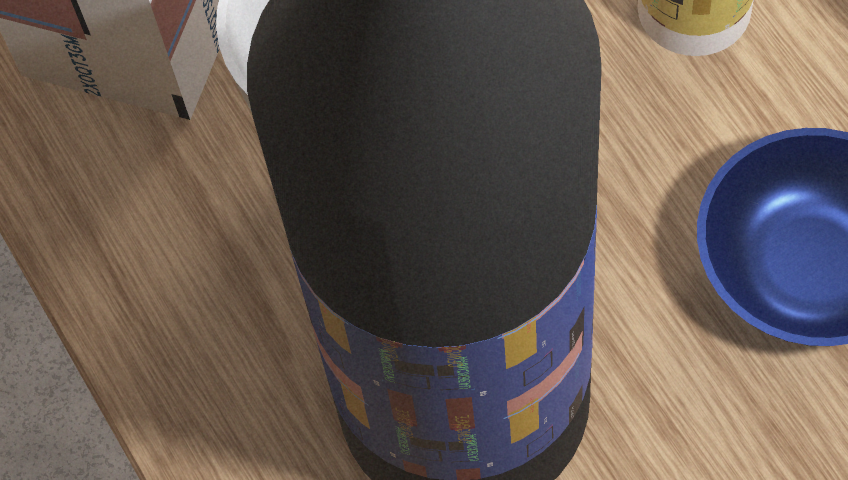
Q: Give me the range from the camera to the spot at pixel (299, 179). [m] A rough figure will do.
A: 0.50 metres.
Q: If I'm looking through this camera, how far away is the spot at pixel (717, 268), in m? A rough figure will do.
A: 0.72 metres.
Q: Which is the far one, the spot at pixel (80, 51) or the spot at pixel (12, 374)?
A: The spot at pixel (12, 374).
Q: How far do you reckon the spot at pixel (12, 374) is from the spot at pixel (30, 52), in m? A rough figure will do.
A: 0.98 metres.
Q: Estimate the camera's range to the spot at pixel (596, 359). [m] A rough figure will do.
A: 0.73 metres.
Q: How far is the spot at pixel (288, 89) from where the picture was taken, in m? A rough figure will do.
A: 0.49 metres.
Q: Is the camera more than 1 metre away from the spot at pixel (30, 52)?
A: No.
